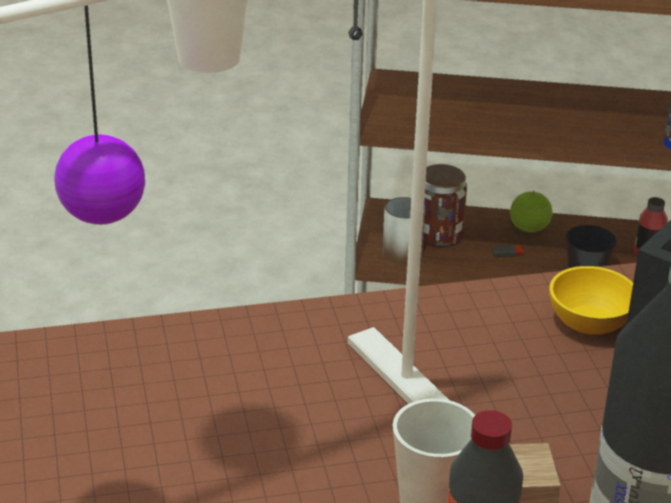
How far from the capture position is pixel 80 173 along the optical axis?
1.062 meters

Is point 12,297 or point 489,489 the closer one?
point 489,489

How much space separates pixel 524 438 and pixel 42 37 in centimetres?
288.8

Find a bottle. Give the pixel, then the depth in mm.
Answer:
(486, 464), 1104 mm

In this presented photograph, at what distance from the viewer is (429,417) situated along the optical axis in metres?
1.238

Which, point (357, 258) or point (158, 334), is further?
point (357, 258)

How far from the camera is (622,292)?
1487 mm

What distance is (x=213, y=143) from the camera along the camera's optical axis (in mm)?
3509

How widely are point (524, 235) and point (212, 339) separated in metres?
1.335

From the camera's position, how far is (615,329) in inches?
57.01

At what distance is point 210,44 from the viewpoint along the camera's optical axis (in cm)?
109.6

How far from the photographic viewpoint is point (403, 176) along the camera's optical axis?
340.4cm

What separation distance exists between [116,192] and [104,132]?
99.22 inches

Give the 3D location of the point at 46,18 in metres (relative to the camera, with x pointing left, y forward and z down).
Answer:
(0.790, 4.054, -0.637)

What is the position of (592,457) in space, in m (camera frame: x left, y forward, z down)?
(-0.228, 1.317, 0.183)

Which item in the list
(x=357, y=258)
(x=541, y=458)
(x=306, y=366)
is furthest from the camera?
(x=357, y=258)

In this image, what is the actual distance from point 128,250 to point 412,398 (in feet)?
6.049

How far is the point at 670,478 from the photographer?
107.4cm

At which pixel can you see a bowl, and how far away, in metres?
(591, 298), 1.502 metres
